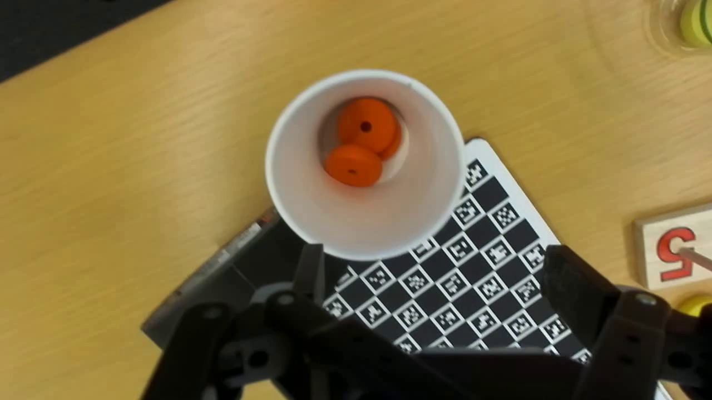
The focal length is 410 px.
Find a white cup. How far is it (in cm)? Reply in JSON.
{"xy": [369, 223], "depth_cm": 22.5}
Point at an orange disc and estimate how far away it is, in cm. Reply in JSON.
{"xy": [354, 167], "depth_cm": 25.7}
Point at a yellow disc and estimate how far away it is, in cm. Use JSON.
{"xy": [696, 31], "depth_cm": 24.6}
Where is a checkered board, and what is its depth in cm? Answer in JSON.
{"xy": [446, 296], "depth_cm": 30.3}
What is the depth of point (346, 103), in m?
0.263
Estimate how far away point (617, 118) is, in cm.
27.6
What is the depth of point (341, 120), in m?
0.264
